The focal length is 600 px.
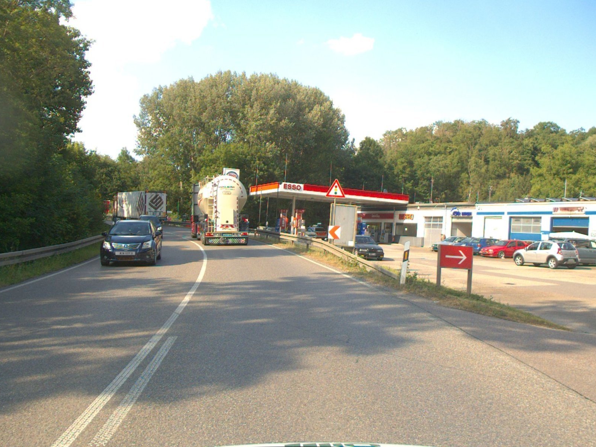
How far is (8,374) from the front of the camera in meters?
6.08

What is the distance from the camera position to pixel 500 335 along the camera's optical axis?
8562mm

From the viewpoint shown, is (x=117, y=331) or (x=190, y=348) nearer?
(x=190, y=348)

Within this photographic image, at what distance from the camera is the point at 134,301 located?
11.3 m

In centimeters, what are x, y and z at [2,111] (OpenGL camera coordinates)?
(-1090, 394, -2218)

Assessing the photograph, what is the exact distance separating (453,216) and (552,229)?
1294 centimetres

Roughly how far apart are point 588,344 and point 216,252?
20190 mm

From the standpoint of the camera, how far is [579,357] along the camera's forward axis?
735 centimetres

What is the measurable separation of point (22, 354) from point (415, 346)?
466cm

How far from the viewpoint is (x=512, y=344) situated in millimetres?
7824

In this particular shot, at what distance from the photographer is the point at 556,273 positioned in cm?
3060

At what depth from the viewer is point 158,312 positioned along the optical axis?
10033 millimetres

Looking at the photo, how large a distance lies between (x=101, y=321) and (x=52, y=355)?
238 cm

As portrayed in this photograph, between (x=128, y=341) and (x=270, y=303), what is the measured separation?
12.7 feet

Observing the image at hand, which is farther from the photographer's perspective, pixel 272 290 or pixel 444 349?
pixel 272 290

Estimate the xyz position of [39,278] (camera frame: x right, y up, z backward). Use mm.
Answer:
(-6838, -1387, -15937)

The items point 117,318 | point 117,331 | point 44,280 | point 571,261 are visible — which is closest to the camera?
point 117,331

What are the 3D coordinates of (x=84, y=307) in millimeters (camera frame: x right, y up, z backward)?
(-3774, -1423, -10662)

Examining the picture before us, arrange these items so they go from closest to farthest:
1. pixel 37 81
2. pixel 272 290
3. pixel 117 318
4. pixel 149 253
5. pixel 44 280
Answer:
pixel 117 318 → pixel 272 290 → pixel 44 280 → pixel 149 253 → pixel 37 81

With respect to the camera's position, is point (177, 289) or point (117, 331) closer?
point (117, 331)

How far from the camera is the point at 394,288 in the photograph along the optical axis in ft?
45.5

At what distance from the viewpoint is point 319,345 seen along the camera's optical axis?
7.42 meters

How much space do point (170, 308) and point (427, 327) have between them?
4.46 meters
